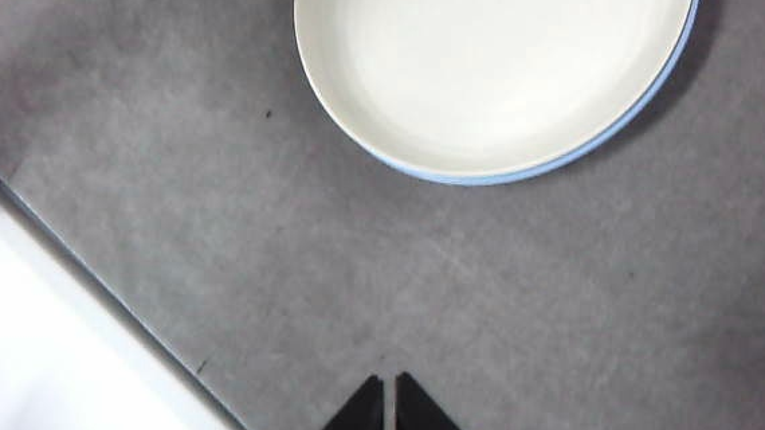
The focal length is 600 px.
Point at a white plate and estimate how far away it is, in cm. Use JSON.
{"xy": [478, 55], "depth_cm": 33.0}
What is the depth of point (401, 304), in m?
0.328
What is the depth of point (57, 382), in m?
0.394
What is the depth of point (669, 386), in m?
0.276
